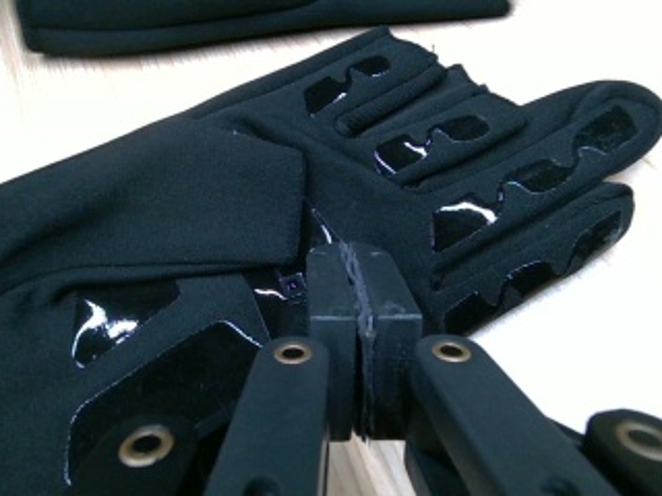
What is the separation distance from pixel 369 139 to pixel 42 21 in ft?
0.497

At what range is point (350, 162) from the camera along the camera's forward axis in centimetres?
12.9

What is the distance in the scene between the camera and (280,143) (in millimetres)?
136

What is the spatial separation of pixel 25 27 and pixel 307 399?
0.681ft

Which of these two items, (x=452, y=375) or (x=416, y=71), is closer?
(x=452, y=375)

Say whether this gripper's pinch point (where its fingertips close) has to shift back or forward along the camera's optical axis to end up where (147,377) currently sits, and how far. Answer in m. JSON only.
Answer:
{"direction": "back", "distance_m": 0.021}

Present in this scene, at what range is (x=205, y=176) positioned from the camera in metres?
0.124

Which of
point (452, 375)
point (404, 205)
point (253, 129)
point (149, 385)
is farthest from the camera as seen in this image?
point (253, 129)

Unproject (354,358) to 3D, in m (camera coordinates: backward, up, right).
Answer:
(-0.075, -0.018, 0.004)

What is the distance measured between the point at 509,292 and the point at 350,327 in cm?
4.8

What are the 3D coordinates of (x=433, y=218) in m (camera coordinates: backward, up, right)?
(-0.112, 0.007, 0.025)

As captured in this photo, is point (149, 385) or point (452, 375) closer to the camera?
point (452, 375)

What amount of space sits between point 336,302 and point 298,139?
0.236ft

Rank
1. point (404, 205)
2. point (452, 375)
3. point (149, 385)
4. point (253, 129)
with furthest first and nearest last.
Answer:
point (253, 129), point (404, 205), point (149, 385), point (452, 375)

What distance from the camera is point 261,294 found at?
104 mm

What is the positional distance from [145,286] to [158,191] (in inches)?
1.13

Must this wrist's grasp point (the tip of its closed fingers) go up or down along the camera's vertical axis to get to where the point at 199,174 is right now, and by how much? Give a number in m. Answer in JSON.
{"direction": "up", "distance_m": 0.027}

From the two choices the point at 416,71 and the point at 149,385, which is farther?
the point at 416,71

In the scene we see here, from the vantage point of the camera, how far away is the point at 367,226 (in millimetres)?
115

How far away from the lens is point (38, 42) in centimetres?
17.8

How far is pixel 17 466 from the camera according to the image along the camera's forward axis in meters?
0.084

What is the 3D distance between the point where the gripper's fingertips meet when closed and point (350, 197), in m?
0.022

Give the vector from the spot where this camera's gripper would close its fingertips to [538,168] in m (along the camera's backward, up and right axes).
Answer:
(-0.009, 0.028, 0.052)

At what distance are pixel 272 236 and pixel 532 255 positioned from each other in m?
0.062

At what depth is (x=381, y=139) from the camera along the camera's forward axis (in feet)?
0.448

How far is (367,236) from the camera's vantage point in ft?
0.372

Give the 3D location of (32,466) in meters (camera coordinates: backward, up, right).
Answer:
(-0.084, -0.043, -0.058)
